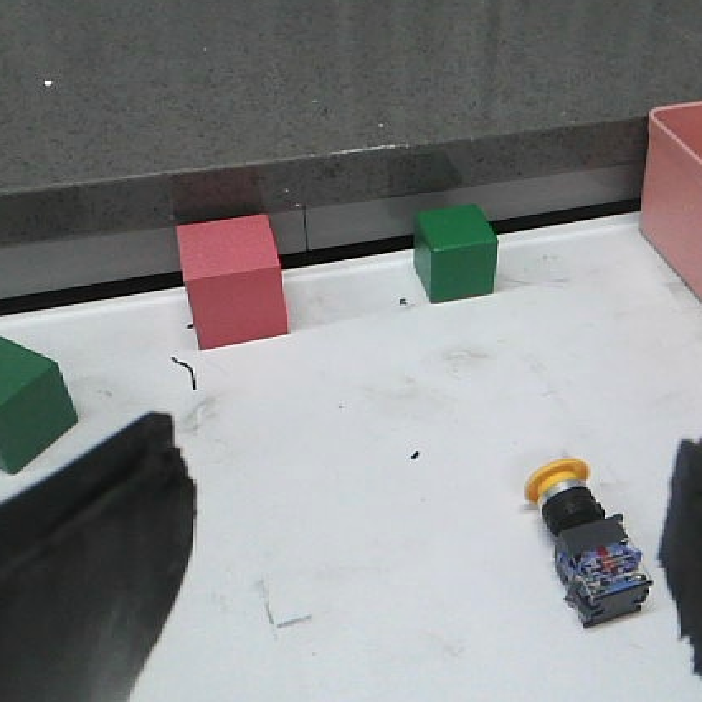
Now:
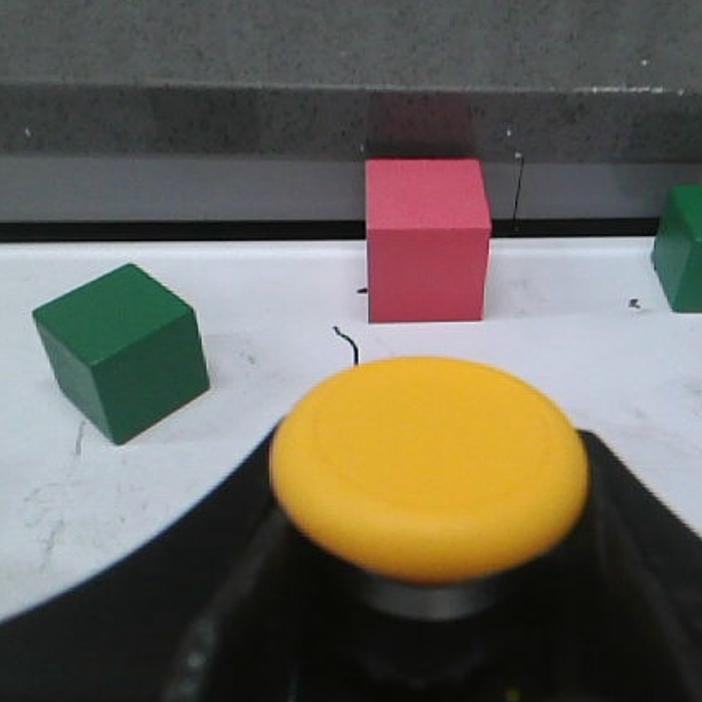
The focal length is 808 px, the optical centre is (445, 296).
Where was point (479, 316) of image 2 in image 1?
[286, 330]
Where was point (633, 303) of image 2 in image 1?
[402, 301]
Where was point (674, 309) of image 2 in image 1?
[432, 301]
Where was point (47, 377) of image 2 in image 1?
out of view
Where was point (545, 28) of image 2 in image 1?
[305, 105]
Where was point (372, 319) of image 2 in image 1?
[201, 347]
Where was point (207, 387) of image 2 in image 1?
[76, 419]
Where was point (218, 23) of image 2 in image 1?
[37, 134]
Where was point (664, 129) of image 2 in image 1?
[402, 172]
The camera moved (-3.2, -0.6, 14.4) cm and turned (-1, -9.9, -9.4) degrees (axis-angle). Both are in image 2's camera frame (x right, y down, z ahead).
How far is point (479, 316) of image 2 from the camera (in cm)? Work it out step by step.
Match in image 1: (286, 330)
Lens distortion: small
With the camera's turn undone = (286, 330) rotated by (1, 9.9, 9.4) degrees = (425, 301)
Disparity in x = 425 - 479 = -54 px
Pixels from centre = 425 - 445 = -20 px
Depth = (focal length * move right - pixels from centre * move ahead) / disparity = (808 * (-3.2) - (-20) * 14.4) / (-54) = (-2585.6 - (-288)) / (-54) = -2297.6 / (-54) = 42.5 cm
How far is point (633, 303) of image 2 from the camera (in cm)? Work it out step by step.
Match in image 1: (402, 301)
Lens distortion: small
With the camera's turn undone = (402, 301) rotated by (1, 9.9, 9.4) degrees = (542, 291)
Disparity in x = 542 - 633 = -91 px
Pixels from centre = 542 - 445 = 97 px
Depth = (focal length * move right - pixels from centre * move ahead) / disparity = (808 * (-3.2) - 97 * 14.4) / (-91) = (-2585.6 - 1396.8) / (-91) = -3982.4 / (-91) = 43.8 cm
